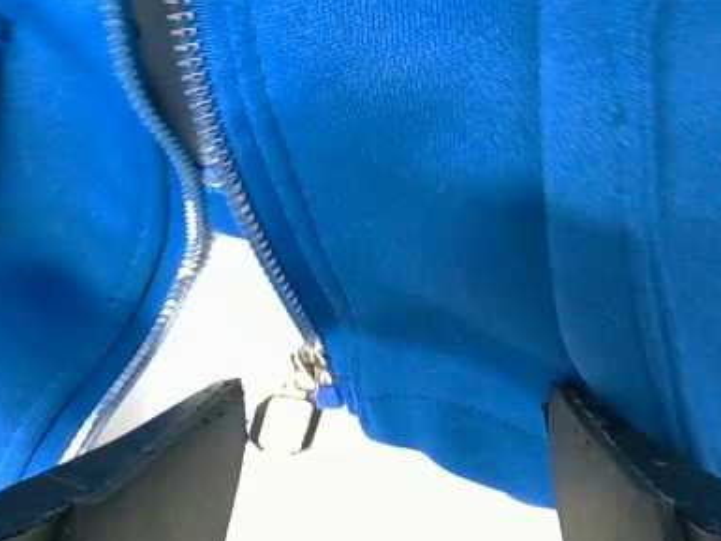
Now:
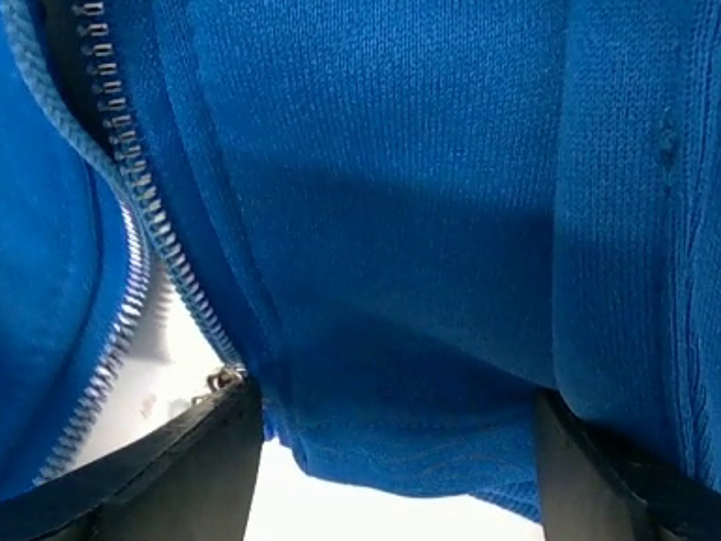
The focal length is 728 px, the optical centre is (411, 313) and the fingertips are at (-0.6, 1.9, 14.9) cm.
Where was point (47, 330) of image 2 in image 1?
[122, 284]
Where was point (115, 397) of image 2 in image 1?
[172, 337]
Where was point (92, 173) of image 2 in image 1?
[165, 157]
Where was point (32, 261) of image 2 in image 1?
[114, 228]
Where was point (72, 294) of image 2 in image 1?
[142, 256]
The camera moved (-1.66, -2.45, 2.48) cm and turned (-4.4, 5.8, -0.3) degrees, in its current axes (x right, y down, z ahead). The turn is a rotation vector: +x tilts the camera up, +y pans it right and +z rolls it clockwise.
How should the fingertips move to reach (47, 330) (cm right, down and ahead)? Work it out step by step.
Match in image 1: (122, 284)
Lens distortion: small
With the camera's turn undone = (122, 284) rotated by (4.4, -5.8, 0.3) degrees = (31, 223)
Parallax in y = 223 − 330 = -107 px
Pixels from centre = 223 − 313 = -90 px
Depth = (focal length × move down − pixels from centre × move ahead) ÷ parallax = (728 × (-2.45) − (-90) × 2.48) ÷ (-107) = (-1783.6 − (-223.2)) ÷ (-107) = -1560.4 ÷ (-107) = 14.6 cm
Right of the camera = (x − centre x) × depth ÷ focal length = (47 − 411) × 14.6 ÷ 728 = -7.3 cm
Down from the camera = (y − centre y) × depth ÷ focal length = (330 − 313) × 14.6 ÷ 728 = 0.3 cm
From the fingertips = (right, down, depth) − fingertips = (-7.3, 0.3, 14.6) − (-0.6, 1.9, 14.9) = (-6.7, -1.6, -0.3) cm
Between the fingers? no
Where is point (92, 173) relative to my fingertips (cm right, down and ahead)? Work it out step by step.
Match in image 1: (165, 157)
Lens distortion: small
With the camera's turn undone = (165, 157) rotated by (4.4, -5.8, 0.3) degrees = (75, 88)
Parallax in y = 88 − 173 = -85 px
Pixels from centre = 88 − 313 = -225 px
Depth = (focal length × move down − pixels from centre × move ahead) ÷ parallax = (728 × (-2.45) − (-225) × 2.48) ÷ (-85) = (-1783.6 − (-558)) ÷ (-85) = -1225.6 ÷ (-85) = 14.4 cm
Right of the camera = (x − centre x) × depth ÷ focal length = (92 − 411) × 14.4 ÷ 728 = -6.3 cm
Down from the camera = (y − centre y) × depth ÷ focal length = (173 − 313) × 14.4 ÷ 728 = -2.8 cm
From the fingertips = (right, down, depth) − fingertips = (-6.3, -2.8, 14.4) − (-0.6, 1.9, 14.9) = (-5.7, -4.7, -0.5) cm
Between the fingers? no
